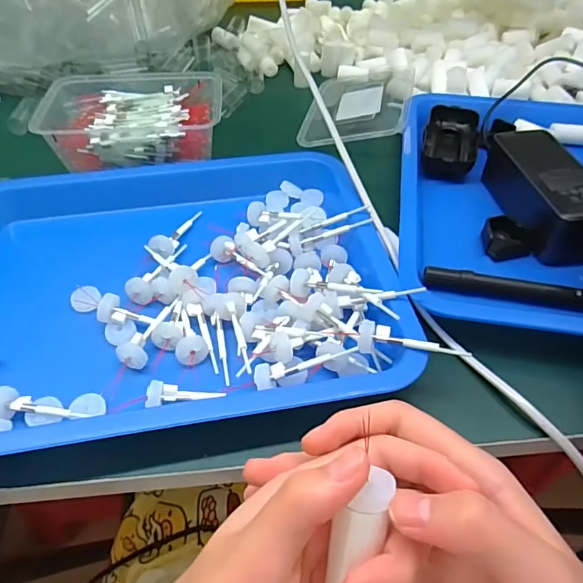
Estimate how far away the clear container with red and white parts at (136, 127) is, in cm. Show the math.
Edge pixels: (28, 126), (220, 115)
Real span: about 19.5 cm
Span in pixels = sqrt((220 - 28)^2 + (126 - 115)^2) = 192 px
Focal length: about 470 px
Distance from the camera = focal length * real span / span in pixels = 470 * 19.5 / 192 = 47.7 cm
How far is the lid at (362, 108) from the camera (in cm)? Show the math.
Edge pixels: (297, 142), (413, 73)
Real span: about 15.7 cm
Span in pixels = sqrt((413 - 297)^2 + (142 - 73)^2) = 135 px
Distance from the camera = focal length * real span / span in pixels = 470 * 15.7 / 135 = 54.7 cm
